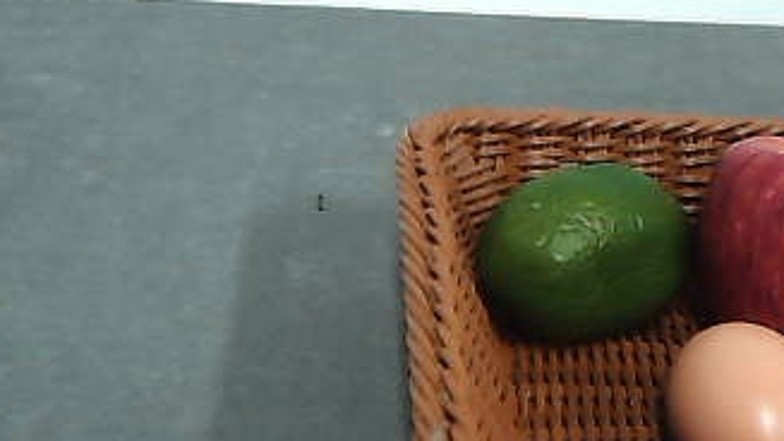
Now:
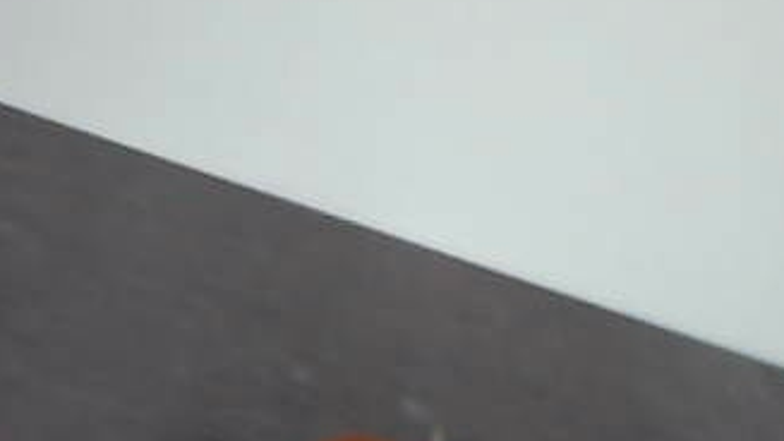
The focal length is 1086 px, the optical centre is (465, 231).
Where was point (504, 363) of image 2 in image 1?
[596, 83]
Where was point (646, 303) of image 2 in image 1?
[728, 3]
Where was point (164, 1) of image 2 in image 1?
out of view
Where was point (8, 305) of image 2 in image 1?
[66, 133]
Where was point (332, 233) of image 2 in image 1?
[379, 23]
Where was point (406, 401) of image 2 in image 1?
hidden
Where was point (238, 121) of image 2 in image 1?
out of view
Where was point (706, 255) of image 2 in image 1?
out of view
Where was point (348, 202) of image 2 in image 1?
out of view
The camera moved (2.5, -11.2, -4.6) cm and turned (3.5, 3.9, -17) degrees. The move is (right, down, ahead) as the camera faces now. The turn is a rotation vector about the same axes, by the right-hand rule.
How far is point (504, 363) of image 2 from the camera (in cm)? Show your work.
In image 1: (596, 83)
Lens distortion: small
With the camera's turn undone = (596, 83) rotated by (-3.5, -3.9, 17) degrees = (549, 183)
Shift in y = 183 - 363 = -180 px
Pixels from centre = 183 - 231 = -48 px
Depth = (focal length * move down - pixels from centre * move ahead) / shift = (1086 * (-11.2) - (-48) * (-4.6)) / (-180) = (-12163.2 - 220.8) / (-180) = -12384 / (-180) = 68.8 cm
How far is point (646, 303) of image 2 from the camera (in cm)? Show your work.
In image 1: (728, 3)
Lens distortion: small
With the camera's turn undone = (728, 3) rotated by (-3.5, -3.9, 17) degrees = (694, 147)
Shift in y = 147 - 303 = -156 px
Pixels from centre = 147 - 231 = -84 px
Depth = (focal length * move down - pixels from centre * move ahead) / shift = (1086 * (-11.2) - (-84) * (-4.6)) / (-156) = (-12163.2 - 386.4) / (-156) = -12549.6 / (-156) = 80.4 cm
